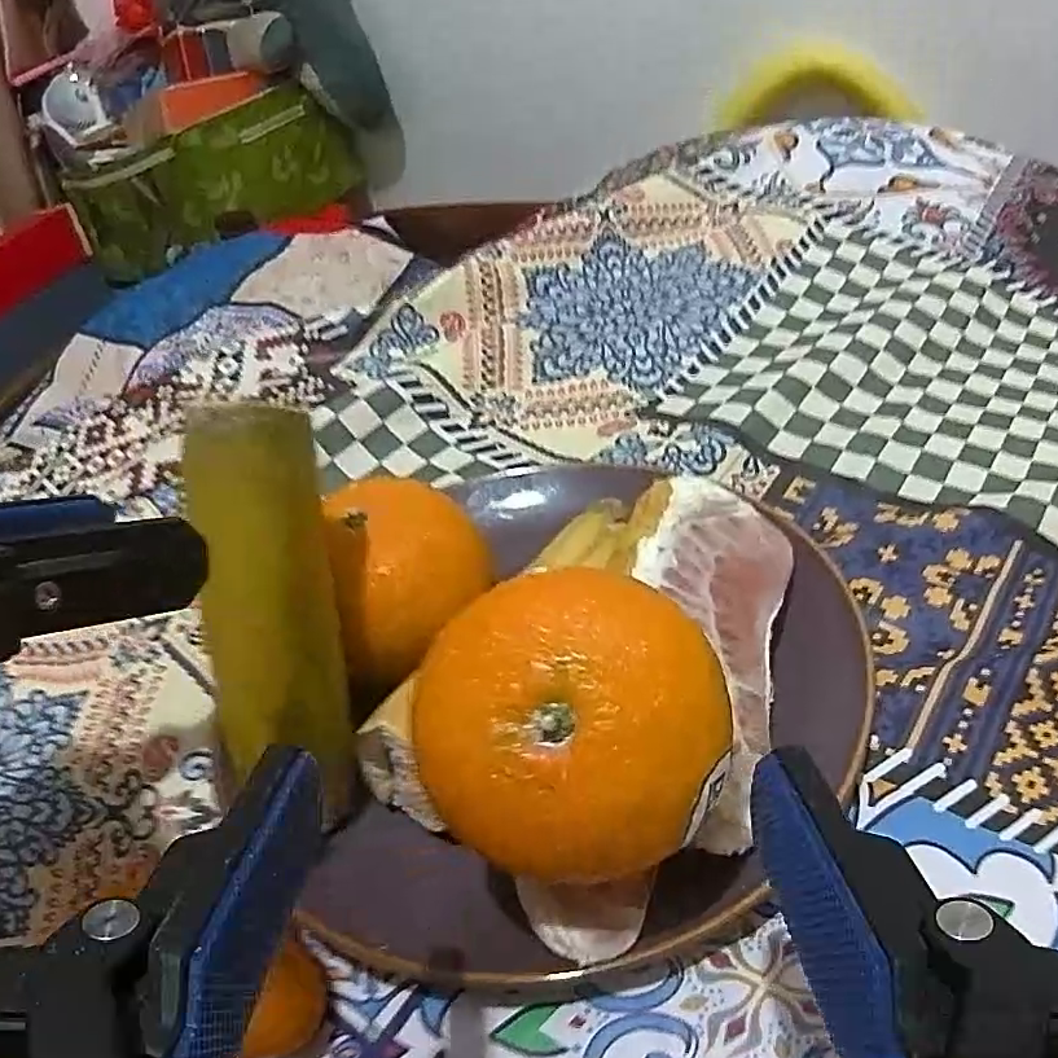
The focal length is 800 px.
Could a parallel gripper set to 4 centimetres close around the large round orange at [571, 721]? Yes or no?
No
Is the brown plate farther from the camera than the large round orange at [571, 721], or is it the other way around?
The brown plate
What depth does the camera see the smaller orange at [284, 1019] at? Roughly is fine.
Around 15 centimetres
